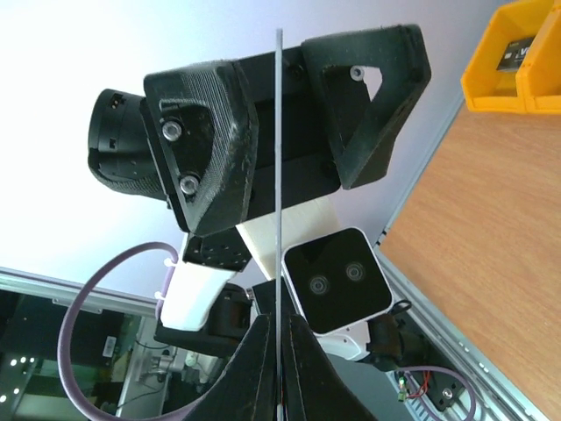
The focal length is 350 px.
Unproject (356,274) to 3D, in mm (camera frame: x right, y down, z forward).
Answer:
(36, 30, 158)

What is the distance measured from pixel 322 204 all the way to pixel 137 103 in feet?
0.437

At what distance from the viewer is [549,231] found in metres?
0.500

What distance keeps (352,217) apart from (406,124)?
0.251 meters

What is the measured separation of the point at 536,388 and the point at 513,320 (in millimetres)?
90

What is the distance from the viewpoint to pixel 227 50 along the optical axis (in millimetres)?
624

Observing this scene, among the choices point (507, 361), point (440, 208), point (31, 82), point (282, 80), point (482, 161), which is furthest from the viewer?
point (440, 208)

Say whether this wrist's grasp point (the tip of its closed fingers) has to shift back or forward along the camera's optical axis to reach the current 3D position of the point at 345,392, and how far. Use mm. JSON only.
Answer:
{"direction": "back", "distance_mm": 40}

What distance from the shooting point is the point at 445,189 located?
2.275 ft

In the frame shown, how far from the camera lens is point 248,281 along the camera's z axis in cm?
85.0

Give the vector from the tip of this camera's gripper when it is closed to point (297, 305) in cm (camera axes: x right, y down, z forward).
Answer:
(0.8, 0.9, 5.5)

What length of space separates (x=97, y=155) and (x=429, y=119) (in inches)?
30.12

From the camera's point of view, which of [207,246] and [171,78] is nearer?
[171,78]

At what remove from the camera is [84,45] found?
0.561 m

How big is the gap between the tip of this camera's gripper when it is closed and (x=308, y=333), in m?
0.021

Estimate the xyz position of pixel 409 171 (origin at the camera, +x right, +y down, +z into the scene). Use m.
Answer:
(0.322, -0.089, 0.839)

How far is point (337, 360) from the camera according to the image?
2.681 ft

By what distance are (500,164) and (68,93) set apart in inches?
29.86

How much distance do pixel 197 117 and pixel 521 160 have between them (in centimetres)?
62.2

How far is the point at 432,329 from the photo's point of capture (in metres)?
0.622

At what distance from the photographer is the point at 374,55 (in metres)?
0.104

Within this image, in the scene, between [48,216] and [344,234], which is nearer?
[344,234]

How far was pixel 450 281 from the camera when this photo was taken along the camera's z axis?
0.618 metres

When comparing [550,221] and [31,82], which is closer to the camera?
[550,221]

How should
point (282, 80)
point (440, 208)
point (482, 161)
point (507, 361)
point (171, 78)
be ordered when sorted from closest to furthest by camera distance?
point (171, 78), point (282, 80), point (507, 361), point (482, 161), point (440, 208)

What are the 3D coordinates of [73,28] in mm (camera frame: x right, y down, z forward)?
(-330, -289, 549)

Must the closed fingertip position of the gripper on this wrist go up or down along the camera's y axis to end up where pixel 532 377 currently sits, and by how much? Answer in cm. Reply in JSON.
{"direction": "down", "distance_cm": 19.6}
